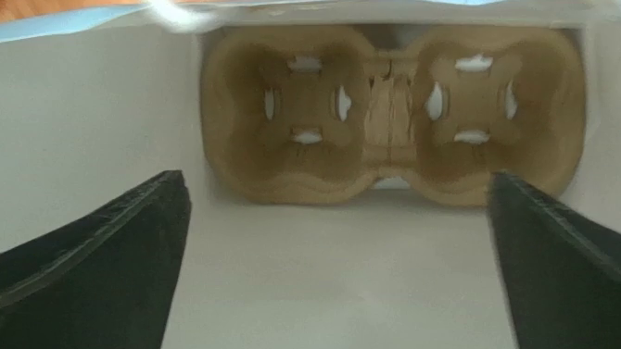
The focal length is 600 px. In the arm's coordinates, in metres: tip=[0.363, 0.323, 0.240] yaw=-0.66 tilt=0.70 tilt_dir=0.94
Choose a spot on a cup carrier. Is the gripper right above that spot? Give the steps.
Cup carrier: at (390, 116)
Spot straight below the gripper: (352, 78)
Error right in the picture ≈ 0.023 m
Error up in the picture ≈ -0.021 m
Picture right, in the arm's axes = (cos(yaw), sin(yaw)) = (cos(-0.66), sin(-0.66)) = (0.790, -0.613)
Picture up, in the arm's axes = (-sin(yaw), cos(yaw)) = (0.613, 0.790)
Move = error right × picture right + error up × picture up = 0.023 × (0.790, -0.613) + (-0.021) × (0.613, 0.790) = (0.005, -0.031) m
New position = tip + move = (0.363, 0.323) + (0.005, -0.031) = (0.368, 0.292) m
Length of the move = √(0.005² + (-0.031)²) = 0.031 m
Lined up (within 0.02 m)? 0.031 ≥ 0.02, so no
